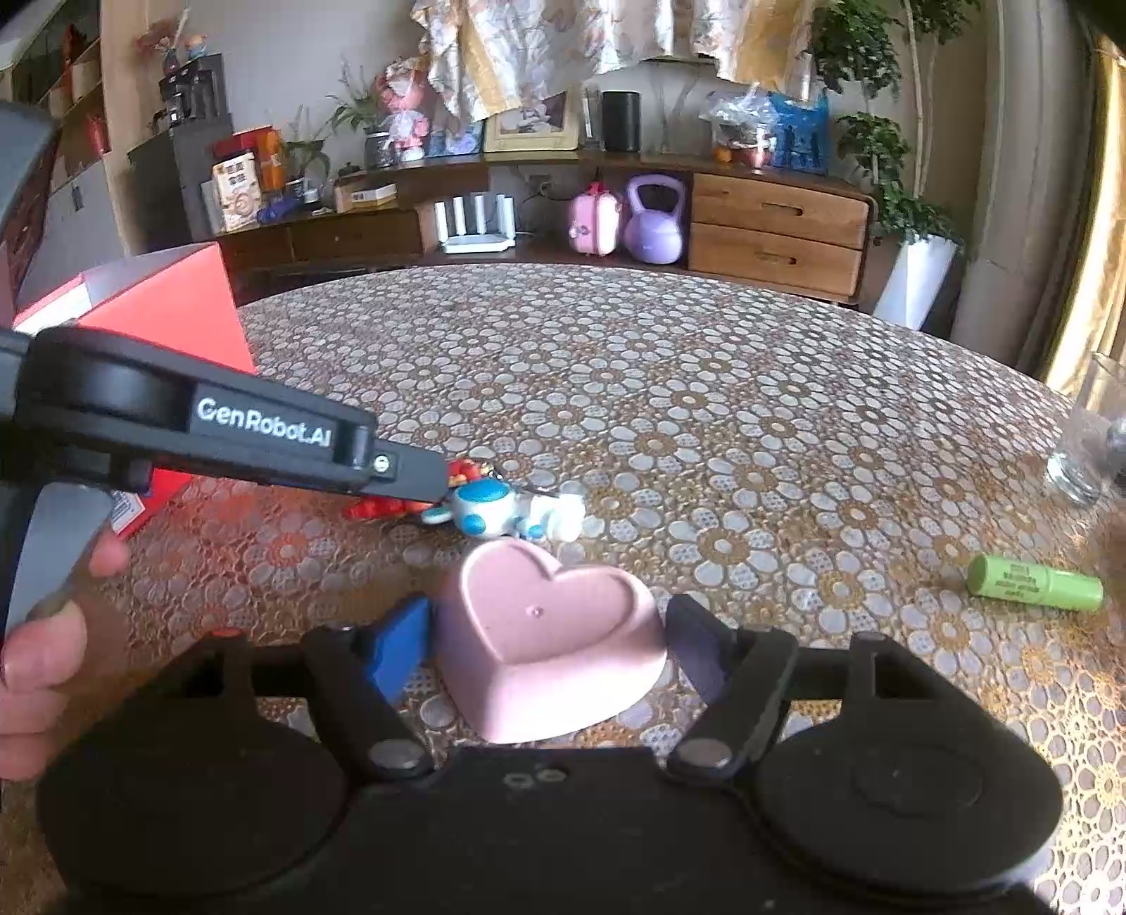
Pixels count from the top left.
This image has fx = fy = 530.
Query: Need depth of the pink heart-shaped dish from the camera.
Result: 4.5 inches or so.
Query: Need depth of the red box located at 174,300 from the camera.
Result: Roughly 7.7 inches from the viewpoint.
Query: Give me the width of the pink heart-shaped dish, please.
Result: 2.2 inches
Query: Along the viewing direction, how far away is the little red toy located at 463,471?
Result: Its depth is about 8.1 inches.
